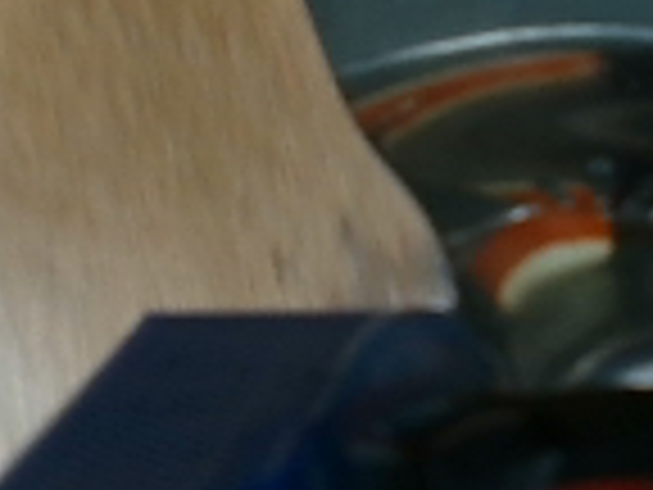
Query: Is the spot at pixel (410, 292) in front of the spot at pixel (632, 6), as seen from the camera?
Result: nope
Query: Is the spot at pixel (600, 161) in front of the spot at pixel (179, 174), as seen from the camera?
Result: yep
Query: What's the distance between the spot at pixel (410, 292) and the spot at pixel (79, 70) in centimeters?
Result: approx. 7.0 centimetres
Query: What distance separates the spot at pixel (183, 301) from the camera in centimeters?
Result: approx. 25.1 centimetres
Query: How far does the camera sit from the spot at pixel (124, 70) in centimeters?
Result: approx. 24.6 centimetres
